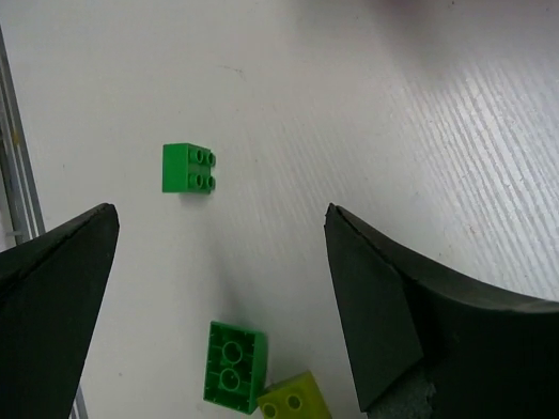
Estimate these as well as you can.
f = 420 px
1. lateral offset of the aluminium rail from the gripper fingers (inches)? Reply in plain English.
Measured sideways from the fingers, the position of the aluminium rail is 8.0 inches left.
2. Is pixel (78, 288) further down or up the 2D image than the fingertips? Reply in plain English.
Pixel (78, 288) is further down in the 2D image.
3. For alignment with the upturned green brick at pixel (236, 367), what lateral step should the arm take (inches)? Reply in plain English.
The lateral shift required before the jaws line up with the upturned green brick at pixel (236, 367) is 0.2 inches right.
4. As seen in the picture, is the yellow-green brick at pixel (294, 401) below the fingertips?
Yes.
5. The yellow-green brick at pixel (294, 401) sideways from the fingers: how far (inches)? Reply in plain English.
Centering the tool tip on the yellow-green brick at pixel (294, 401) calls for a sideways translation of 1.5 inches right.
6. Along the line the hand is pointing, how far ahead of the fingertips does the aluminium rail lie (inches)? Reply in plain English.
Along the gripper's pointing direction, the aluminium rail lies ahead of the fingertips by 7.5 inches.
